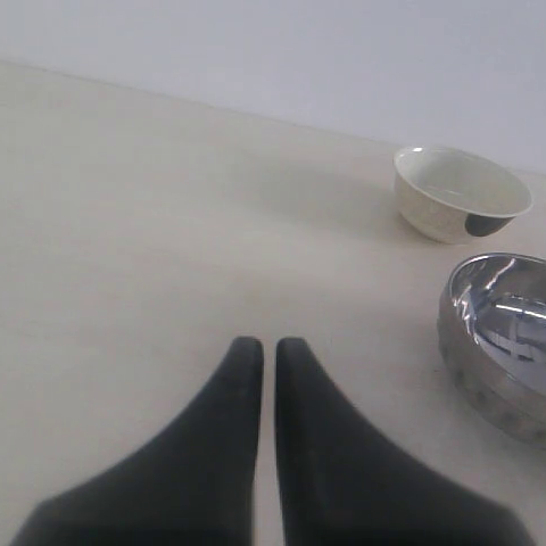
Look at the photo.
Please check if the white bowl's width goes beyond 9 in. no
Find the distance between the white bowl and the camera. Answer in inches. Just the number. 17.5
